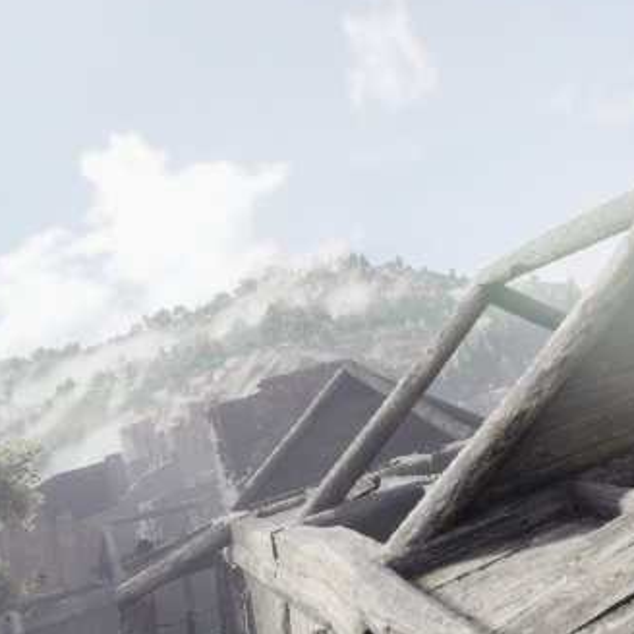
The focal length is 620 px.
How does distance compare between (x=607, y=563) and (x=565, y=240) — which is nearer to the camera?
(x=607, y=563)

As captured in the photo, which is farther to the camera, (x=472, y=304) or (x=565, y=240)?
(x=472, y=304)

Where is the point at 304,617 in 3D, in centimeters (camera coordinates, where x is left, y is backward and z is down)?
(9, -820, 355)

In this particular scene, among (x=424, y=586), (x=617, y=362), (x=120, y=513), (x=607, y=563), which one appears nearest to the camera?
(x=607, y=563)

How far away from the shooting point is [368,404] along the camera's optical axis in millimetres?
20382

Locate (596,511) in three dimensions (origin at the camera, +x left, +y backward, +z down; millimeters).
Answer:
(-2513, -5608, 1695)

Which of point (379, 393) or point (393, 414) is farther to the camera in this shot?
point (379, 393)

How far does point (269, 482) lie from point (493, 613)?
49.7 feet

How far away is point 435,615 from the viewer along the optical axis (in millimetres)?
4326

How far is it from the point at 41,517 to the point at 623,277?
207ft

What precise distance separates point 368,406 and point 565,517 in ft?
48.0

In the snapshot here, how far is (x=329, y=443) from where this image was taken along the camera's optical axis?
19.8 meters

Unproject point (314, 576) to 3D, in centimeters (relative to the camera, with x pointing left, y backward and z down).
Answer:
(-2, -742, 280)

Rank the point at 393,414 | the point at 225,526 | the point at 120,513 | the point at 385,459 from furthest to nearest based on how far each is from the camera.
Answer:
the point at 120,513 > the point at 385,459 > the point at 225,526 > the point at 393,414

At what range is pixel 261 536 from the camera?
10691mm

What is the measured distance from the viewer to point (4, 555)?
193ft

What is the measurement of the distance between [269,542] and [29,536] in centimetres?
5737

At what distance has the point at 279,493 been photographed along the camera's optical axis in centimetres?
1916

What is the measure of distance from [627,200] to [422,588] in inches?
200

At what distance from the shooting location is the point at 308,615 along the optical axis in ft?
25.4

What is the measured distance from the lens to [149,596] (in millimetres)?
15365

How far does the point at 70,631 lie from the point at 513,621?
113 ft

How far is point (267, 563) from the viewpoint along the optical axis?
10367 mm
